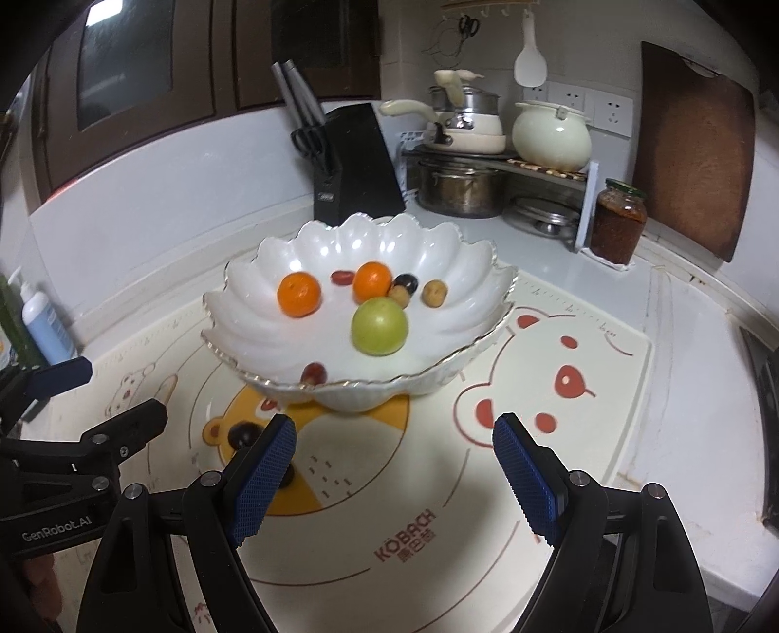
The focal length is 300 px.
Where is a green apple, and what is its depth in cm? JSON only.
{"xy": [380, 324], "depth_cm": 23.8}
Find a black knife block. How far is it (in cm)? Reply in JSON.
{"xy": [361, 183], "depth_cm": 46.1}
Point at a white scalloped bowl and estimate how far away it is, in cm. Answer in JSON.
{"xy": [266, 345], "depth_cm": 26.7}
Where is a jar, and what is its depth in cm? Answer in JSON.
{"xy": [621, 212], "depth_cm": 36.0}
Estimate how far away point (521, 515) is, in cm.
15.6
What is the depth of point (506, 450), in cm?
10.0
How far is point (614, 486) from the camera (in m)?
0.157
